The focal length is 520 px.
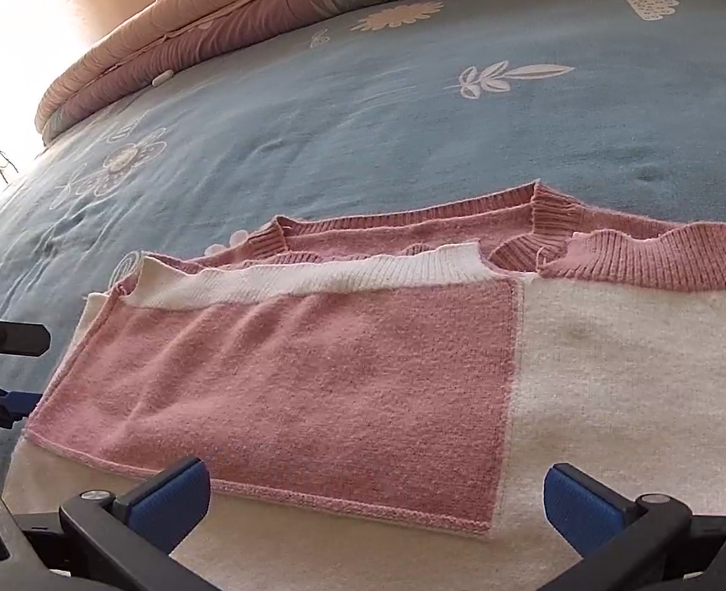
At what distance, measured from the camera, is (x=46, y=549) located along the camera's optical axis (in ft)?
0.248

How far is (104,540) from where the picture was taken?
0.070m

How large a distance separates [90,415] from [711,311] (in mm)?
350

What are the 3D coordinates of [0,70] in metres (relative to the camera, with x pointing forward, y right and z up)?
(1.571, -1.433, 0.930)

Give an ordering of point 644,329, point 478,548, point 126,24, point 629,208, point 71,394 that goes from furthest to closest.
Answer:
point 126,24 > point 71,394 > point 629,208 > point 644,329 > point 478,548

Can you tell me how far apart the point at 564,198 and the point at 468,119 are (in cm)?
17.2

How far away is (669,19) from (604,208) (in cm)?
39.5

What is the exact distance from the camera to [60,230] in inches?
24.38

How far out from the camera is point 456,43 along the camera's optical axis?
0.581 metres

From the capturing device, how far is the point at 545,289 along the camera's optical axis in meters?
0.228

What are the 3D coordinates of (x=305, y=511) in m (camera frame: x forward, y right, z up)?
(0.199, -0.024, -0.087)

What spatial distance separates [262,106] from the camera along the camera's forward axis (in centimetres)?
62.6

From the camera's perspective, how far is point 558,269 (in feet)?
0.768

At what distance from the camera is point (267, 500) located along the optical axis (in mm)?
206

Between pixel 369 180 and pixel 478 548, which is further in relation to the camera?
pixel 369 180

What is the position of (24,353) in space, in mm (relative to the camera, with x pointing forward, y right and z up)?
(252, -193, -28)

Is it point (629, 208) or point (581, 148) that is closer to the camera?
point (629, 208)

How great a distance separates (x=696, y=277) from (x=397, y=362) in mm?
147

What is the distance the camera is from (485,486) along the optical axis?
178 millimetres

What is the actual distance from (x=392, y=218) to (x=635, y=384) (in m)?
0.203

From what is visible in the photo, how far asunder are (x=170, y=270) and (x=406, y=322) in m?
0.209

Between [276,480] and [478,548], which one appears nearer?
[478,548]

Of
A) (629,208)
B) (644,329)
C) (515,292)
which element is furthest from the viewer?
(629,208)
